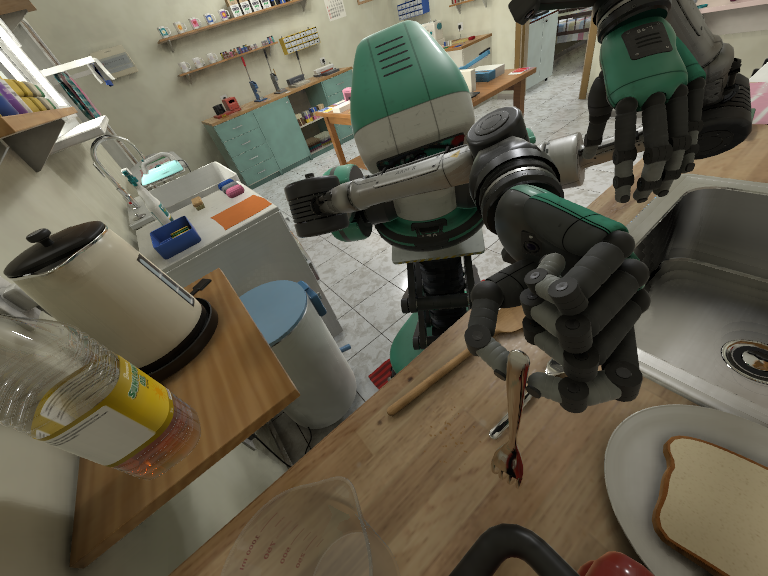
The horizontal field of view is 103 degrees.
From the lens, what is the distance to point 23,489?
1.084 feet

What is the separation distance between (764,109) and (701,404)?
93.1 centimetres

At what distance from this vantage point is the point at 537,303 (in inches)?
6.62

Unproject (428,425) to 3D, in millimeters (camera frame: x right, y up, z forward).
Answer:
(61, -187, 414)

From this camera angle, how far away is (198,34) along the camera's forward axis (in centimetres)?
360.3

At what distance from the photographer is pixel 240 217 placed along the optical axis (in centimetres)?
127.4

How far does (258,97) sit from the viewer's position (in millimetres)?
3974

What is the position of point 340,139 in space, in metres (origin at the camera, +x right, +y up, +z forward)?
(-0.655, 2.238, 4.578)

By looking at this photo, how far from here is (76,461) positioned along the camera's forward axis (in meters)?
0.410

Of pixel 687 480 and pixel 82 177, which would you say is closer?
pixel 687 480

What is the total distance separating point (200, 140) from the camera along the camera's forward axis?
4.036 metres

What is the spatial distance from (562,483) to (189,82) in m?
5.072

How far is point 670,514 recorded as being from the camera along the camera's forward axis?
28.2 cm

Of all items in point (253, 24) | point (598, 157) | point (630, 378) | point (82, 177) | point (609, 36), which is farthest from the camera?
point (253, 24)

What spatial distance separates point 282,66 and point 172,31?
127.4cm

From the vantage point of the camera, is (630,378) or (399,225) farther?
(399,225)

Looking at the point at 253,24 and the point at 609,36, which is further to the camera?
the point at 253,24

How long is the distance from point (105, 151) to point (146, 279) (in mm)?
3315

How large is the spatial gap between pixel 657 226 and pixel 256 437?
4.159 ft

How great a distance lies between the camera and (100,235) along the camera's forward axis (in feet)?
1.335

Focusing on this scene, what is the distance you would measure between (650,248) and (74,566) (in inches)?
38.75

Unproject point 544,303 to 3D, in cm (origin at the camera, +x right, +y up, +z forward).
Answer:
(8.8, -0.8, 16.6)

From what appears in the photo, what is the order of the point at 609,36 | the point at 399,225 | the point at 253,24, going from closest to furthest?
1. the point at 609,36
2. the point at 399,225
3. the point at 253,24
